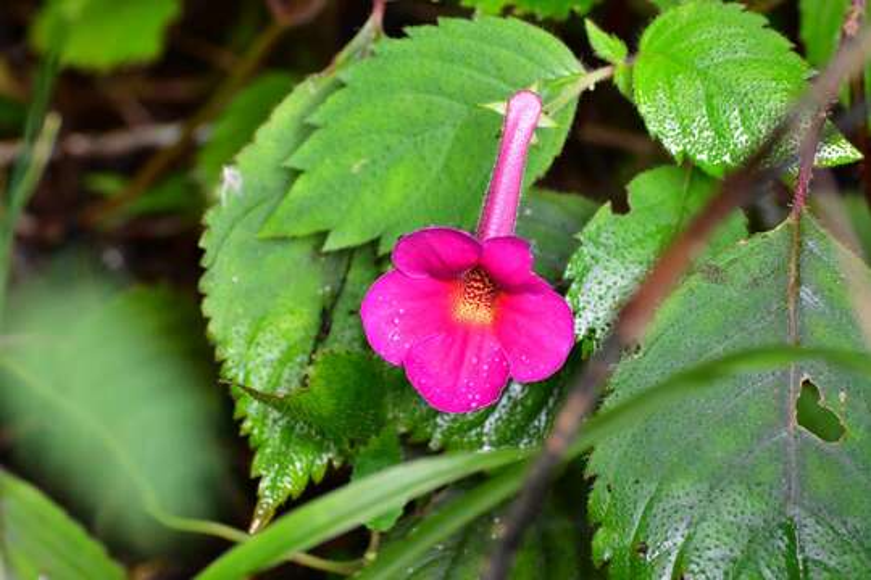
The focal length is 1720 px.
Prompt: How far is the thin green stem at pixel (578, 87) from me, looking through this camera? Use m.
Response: 0.299

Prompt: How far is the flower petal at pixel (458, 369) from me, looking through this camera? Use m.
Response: 0.277

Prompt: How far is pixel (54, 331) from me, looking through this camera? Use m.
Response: 0.405

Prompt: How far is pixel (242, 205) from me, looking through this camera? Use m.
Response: 0.321

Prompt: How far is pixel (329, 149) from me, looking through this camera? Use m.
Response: 0.307

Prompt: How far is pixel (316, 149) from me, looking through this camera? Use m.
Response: 0.308

